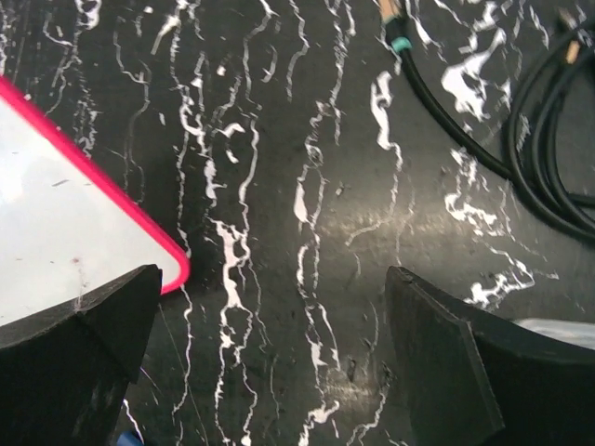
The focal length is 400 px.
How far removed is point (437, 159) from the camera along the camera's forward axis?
259 millimetres

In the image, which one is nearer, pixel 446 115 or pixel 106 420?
pixel 106 420

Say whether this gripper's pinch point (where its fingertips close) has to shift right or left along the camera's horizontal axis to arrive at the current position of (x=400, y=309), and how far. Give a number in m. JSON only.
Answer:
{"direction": "right", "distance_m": 0.043}

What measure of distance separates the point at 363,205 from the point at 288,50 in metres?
0.126

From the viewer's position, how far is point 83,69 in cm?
34.0

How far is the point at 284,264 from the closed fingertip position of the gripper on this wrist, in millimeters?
130

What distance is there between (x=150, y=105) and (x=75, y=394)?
0.273 m

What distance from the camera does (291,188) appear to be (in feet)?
0.925

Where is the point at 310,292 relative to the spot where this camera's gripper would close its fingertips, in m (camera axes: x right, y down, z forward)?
(0.019, 0.027, 0.123)

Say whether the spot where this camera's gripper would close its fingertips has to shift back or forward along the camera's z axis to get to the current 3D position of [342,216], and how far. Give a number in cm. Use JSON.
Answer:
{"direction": "forward", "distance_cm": 12.2}

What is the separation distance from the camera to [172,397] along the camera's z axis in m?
0.291

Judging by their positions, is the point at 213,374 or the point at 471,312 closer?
the point at 471,312

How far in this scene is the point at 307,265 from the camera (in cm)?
27.4

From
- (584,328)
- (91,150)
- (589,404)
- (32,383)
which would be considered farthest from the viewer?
(91,150)

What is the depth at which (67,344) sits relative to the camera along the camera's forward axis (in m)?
0.086

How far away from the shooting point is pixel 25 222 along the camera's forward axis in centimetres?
21.4

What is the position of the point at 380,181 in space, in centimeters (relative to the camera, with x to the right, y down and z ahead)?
(5.5, -2.7, 26.6)

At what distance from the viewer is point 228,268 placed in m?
0.288

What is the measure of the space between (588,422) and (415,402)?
6.7 centimetres

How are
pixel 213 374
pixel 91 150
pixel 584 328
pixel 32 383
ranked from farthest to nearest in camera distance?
pixel 91 150 > pixel 213 374 > pixel 584 328 > pixel 32 383

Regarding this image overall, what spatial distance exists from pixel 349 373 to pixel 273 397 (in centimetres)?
5.5

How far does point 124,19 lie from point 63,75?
72mm

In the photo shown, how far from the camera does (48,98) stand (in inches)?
13.63

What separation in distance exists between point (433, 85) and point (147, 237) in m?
0.204

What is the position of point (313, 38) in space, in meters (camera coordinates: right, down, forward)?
(0.011, -0.131, 0.288)

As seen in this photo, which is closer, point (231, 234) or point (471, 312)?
point (471, 312)

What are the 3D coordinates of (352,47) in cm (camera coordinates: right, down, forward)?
(3.8, -12.1, 28.0)
